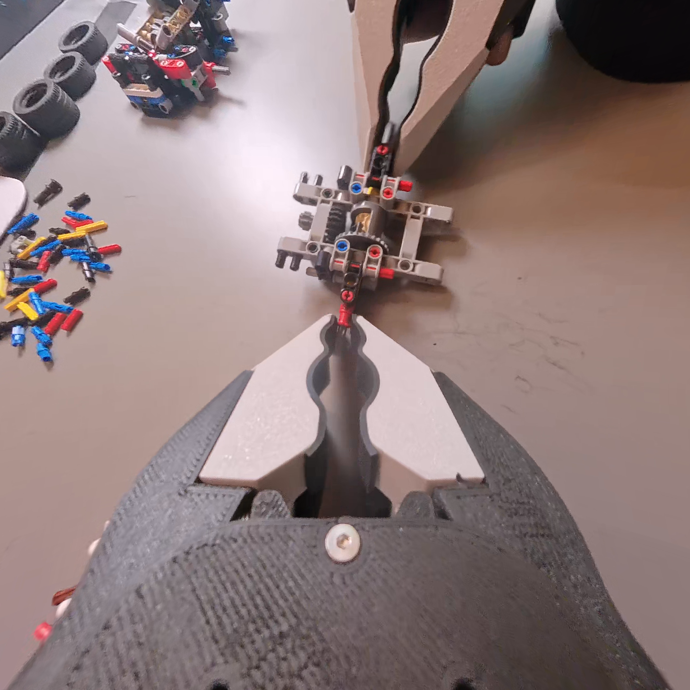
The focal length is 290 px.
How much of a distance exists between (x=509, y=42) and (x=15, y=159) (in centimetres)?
38.4

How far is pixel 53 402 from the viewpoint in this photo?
17.9cm

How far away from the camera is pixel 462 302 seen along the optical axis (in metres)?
0.15

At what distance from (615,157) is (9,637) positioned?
1.300 ft

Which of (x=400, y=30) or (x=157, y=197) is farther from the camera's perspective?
(x=157, y=197)

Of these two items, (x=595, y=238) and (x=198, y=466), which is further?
(x=595, y=238)

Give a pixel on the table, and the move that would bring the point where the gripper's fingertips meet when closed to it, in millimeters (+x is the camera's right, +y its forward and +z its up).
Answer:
[541,336], offset (94, -15, -10)

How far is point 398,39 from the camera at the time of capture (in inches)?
5.35

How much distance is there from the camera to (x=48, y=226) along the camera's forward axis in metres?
0.23

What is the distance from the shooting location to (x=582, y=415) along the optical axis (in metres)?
0.12

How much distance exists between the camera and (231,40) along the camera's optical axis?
247mm

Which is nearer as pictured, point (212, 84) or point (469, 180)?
point (469, 180)

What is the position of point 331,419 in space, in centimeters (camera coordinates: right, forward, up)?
(-0.7, 14.6, -3.8)

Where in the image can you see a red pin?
(344, 313)

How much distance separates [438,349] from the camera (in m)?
0.15

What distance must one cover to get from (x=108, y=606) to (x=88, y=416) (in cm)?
17.0

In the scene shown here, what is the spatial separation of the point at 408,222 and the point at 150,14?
0.28 metres

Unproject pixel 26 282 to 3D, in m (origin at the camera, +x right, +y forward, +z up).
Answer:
(-0.233, 0.212, 0.046)

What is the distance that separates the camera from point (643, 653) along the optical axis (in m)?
0.04
